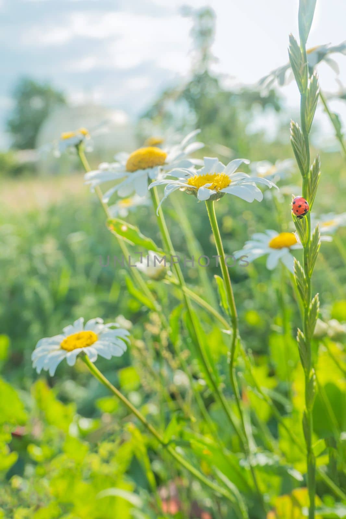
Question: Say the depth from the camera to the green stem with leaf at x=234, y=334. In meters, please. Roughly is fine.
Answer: 0.25 meters

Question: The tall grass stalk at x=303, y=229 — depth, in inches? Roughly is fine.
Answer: 8 inches

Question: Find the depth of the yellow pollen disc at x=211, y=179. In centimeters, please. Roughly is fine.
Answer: 24 centimeters

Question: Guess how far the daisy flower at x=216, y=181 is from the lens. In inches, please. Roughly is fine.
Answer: 9 inches

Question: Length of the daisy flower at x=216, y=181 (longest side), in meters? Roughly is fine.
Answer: 0.05 meters

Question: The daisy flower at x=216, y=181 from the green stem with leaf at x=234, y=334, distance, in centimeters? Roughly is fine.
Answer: 6 centimeters

